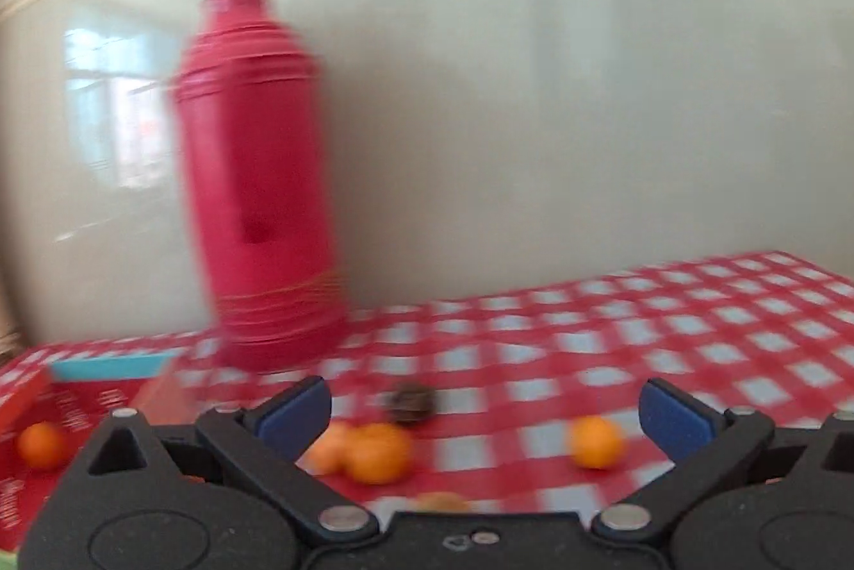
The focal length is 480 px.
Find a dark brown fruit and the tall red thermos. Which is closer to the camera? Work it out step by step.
Dark brown fruit: at (410, 403), depth ≈ 32.0 cm
Tall red thermos: at (261, 192), depth ≈ 36.1 cm
Depths: 32.0 < 36.1
Closer: dark brown fruit
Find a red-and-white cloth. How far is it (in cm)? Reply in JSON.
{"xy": [787, 346], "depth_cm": 35.6}
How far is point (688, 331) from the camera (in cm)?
41.2
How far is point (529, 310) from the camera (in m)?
0.50
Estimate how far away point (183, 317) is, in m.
0.53
